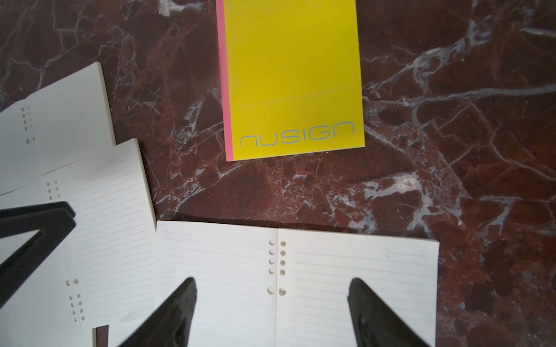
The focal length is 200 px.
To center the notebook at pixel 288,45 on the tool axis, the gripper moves 1.6 cm to the right and 11.1 cm up.
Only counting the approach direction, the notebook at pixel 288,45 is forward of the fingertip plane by 18.5 cm.
